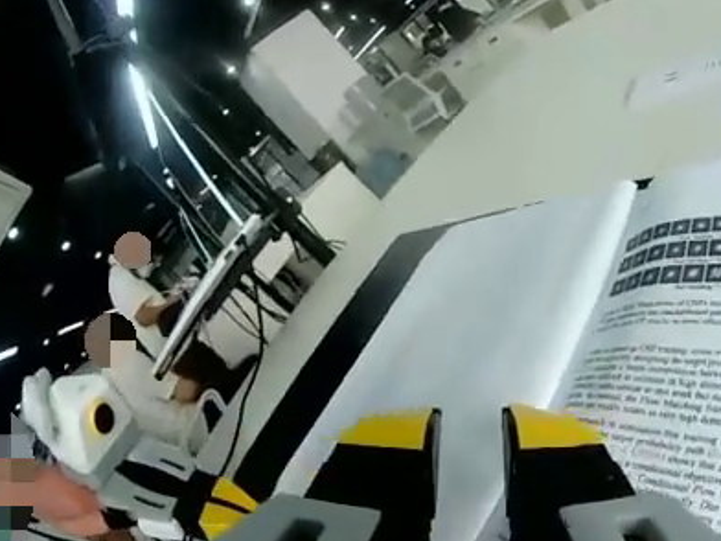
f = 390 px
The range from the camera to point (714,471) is 58 millimetres.
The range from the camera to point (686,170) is 130 millimetres.
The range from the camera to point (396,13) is 4347 millimetres.
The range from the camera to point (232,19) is 3481 millimetres.
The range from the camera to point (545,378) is 135 millimetres.
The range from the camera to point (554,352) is 139 millimetres.
